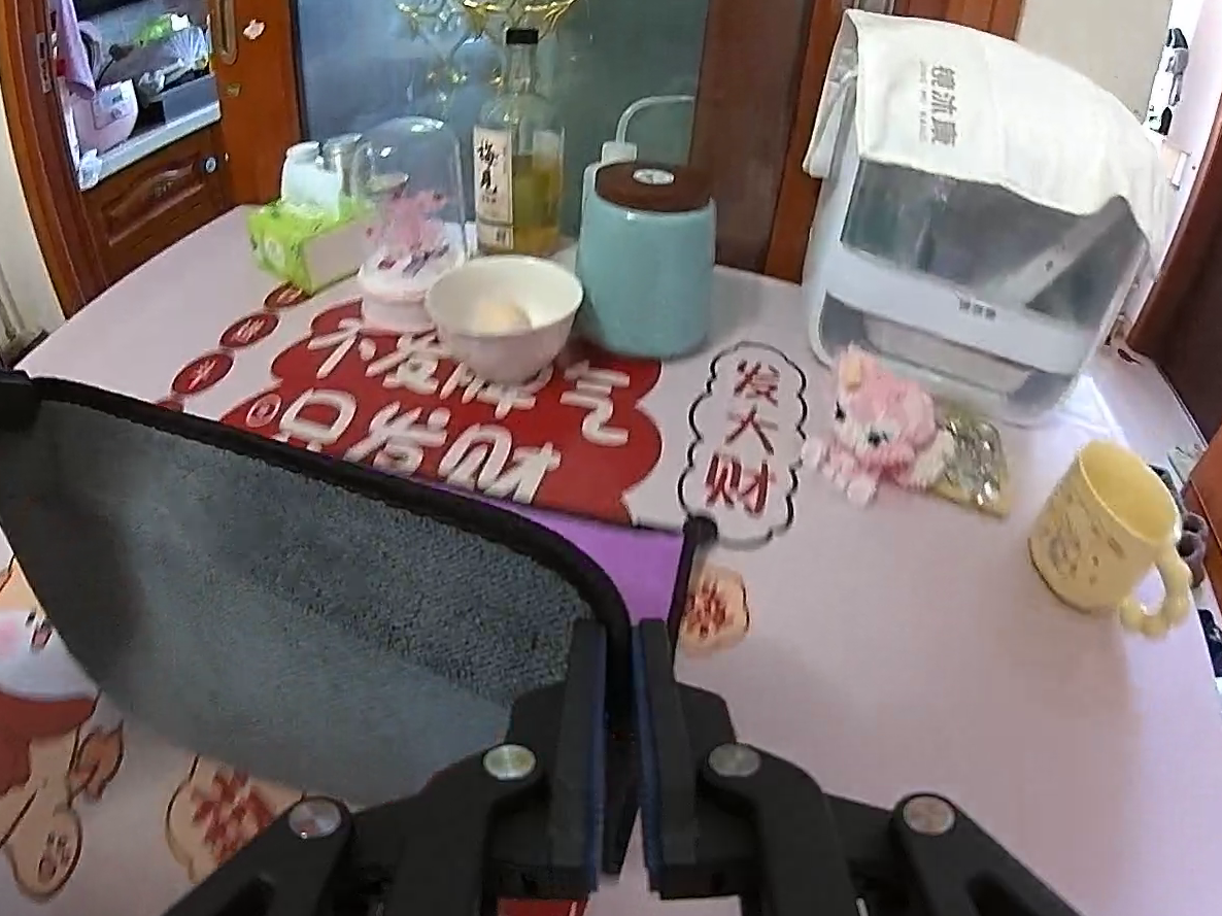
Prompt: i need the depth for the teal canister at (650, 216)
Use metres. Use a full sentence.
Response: As far as I can tell, the teal canister at (650, 216) is 0.411 metres from the camera.

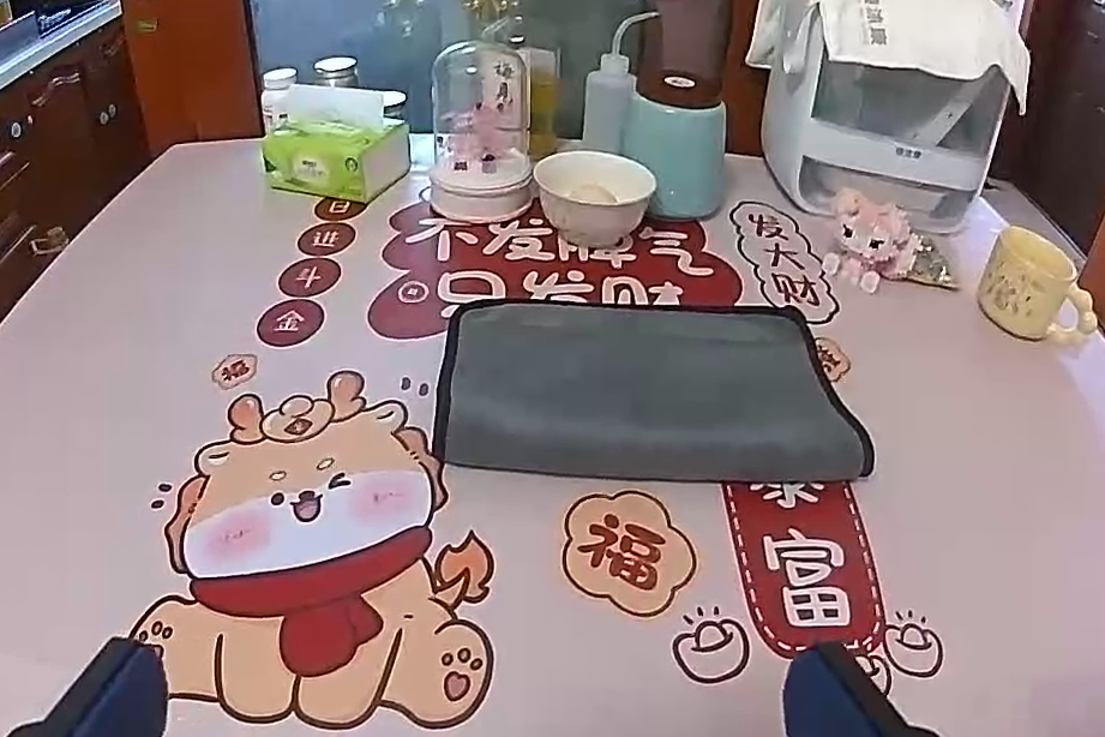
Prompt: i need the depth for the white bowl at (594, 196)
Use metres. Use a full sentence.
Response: As far as I can tell, the white bowl at (594, 196) is 0.664 metres from the camera.

